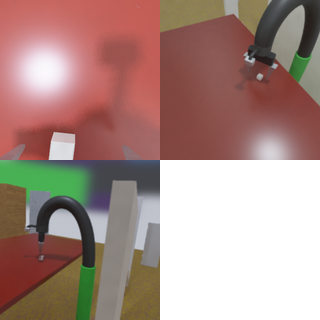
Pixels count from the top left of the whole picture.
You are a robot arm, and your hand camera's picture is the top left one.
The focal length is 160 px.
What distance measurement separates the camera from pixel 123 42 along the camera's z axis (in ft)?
0.573

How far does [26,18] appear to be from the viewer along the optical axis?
17.0 cm

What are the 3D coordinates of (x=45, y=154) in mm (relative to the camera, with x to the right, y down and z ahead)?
(-39, 82, 185)

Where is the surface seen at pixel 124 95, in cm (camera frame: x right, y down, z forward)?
(5.0, 1.7, 18.1)

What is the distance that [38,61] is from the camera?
0.175m

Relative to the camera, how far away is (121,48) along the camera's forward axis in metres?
0.175

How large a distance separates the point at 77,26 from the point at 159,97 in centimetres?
12.2

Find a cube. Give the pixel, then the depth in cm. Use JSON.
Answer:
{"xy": [62, 149], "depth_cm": 16.0}

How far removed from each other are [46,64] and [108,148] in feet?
0.385

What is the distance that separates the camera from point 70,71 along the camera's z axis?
6.95 inches

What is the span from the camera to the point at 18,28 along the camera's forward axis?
17.0 centimetres

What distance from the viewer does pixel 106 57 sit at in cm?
17.6

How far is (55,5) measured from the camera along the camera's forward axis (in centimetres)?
16.9

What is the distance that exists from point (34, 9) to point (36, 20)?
1.1 centimetres
